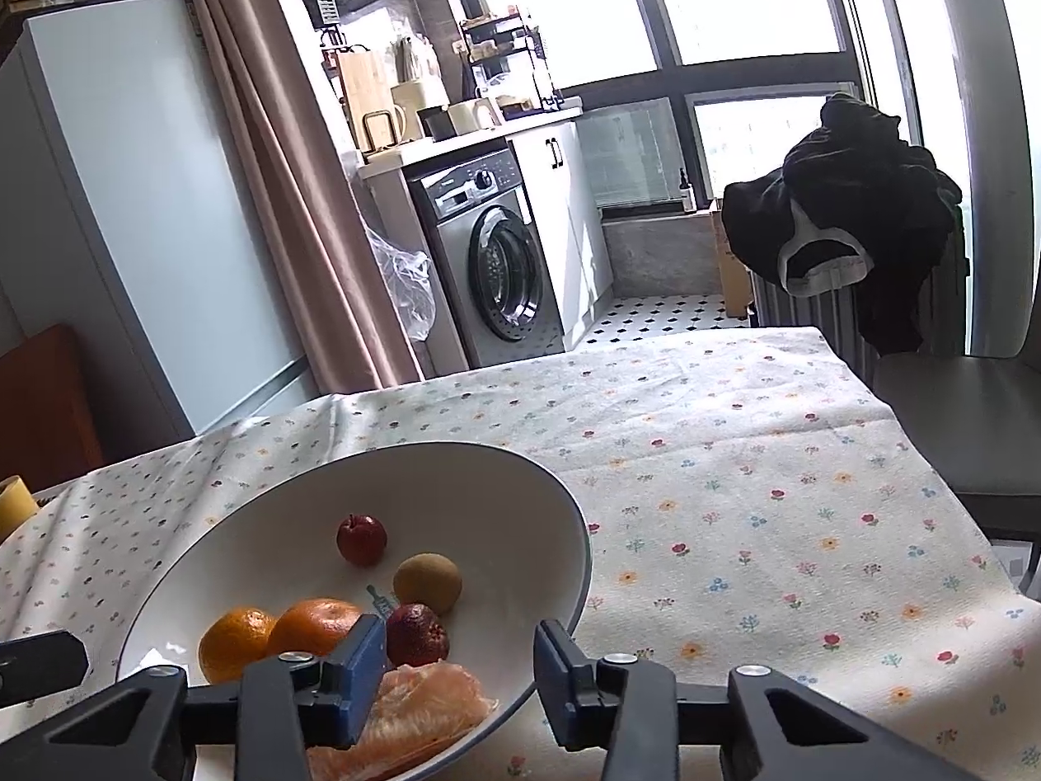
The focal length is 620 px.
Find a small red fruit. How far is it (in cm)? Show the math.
Pixel: (363, 539)
Edges: (361, 515), (361, 566)
Apparent span = 566 - 515 = 51 px
True span ≈ 2.5 cm
Depth = focal length · true span / apparent span = 620 · 2.5 / 51 = 30.4 cm
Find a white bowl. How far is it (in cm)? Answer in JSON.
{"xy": [482, 506], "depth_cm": 28.2}
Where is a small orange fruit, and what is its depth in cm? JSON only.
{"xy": [235, 640], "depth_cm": 22.6}
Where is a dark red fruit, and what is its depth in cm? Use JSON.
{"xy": [414, 632], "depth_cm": 22.3}
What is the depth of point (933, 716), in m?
0.139
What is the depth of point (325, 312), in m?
1.235
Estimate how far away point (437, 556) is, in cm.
25.4
